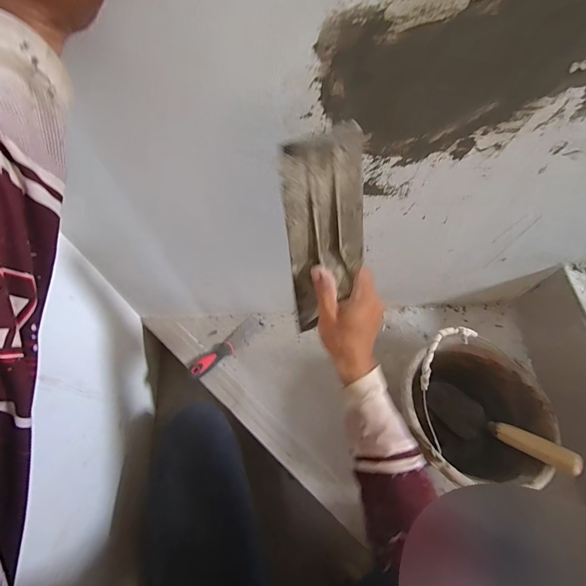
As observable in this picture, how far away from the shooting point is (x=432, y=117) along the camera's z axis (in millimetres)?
374

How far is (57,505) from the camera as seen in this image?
48.0 cm

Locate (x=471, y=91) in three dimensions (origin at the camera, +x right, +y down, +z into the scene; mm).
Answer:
(185, -209, 349)

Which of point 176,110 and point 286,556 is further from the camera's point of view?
point 286,556

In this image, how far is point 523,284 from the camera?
76.1 cm

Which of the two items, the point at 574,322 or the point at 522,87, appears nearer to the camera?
the point at 522,87

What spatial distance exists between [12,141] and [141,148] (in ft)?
0.95

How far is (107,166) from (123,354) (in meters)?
0.38

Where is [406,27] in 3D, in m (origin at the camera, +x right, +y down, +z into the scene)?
(0.099, -0.231, 0.294)

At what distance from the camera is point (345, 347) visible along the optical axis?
39.2 centimetres

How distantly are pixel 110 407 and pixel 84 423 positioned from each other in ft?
0.23

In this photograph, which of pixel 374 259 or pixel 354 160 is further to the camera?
pixel 374 259

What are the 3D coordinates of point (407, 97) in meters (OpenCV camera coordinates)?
(0.120, -0.204, 0.352)

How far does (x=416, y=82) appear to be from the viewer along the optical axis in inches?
13.32

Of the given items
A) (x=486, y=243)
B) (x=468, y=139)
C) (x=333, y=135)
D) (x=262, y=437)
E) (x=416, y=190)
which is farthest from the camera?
(x=262, y=437)

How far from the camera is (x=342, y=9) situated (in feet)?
0.91

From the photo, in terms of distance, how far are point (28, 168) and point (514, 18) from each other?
1.355 feet

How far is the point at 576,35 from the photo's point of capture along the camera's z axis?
308 mm

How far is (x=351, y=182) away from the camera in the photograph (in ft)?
1.18

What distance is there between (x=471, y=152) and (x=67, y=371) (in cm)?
65.2

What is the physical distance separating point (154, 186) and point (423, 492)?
57.5cm

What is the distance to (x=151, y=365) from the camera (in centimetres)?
84.4

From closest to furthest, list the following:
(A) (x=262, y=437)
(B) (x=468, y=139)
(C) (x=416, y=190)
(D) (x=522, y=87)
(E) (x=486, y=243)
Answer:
(D) (x=522, y=87)
(B) (x=468, y=139)
(C) (x=416, y=190)
(E) (x=486, y=243)
(A) (x=262, y=437)
